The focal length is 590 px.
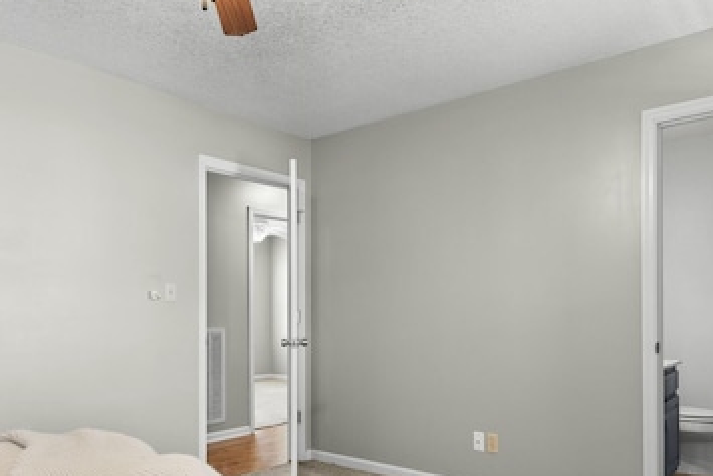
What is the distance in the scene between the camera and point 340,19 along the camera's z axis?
9.27 feet

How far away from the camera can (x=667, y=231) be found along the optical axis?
15.4ft

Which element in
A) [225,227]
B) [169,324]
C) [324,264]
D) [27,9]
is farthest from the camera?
[225,227]

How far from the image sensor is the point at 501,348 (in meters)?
3.47

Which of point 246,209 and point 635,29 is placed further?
point 246,209

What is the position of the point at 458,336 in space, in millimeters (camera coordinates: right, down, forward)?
(639, 625, 3655)

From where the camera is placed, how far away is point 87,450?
1.69 meters

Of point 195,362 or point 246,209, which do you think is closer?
point 195,362

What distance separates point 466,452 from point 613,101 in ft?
7.07

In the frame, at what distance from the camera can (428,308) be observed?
150 inches

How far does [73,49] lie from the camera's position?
3125 mm

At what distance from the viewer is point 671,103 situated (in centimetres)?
299

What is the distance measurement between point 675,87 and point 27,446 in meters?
3.16

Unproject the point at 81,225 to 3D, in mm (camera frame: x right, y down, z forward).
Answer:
(-1480, -52, 3210)

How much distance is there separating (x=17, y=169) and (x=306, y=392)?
2.45 m

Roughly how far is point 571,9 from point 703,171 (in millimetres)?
2540

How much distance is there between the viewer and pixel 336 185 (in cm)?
445

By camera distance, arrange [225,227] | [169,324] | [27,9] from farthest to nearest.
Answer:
[225,227]
[169,324]
[27,9]

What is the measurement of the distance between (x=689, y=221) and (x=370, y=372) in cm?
272

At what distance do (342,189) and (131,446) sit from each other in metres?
2.83

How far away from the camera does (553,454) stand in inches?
126

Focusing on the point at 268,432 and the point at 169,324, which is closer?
the point at 169,324

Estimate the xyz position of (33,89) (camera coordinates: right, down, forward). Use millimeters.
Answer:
(-1644, -739, 3110)
